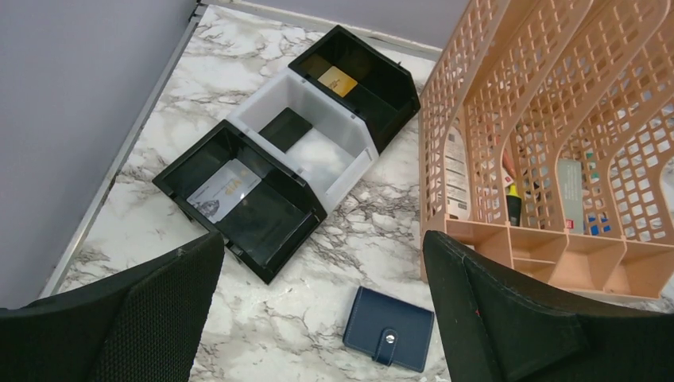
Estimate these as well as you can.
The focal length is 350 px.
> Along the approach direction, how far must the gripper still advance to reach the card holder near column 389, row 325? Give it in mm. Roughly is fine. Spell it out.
sixty-eight millimetres
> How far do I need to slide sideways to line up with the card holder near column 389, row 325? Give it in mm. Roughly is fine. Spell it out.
right: seventy millimetres
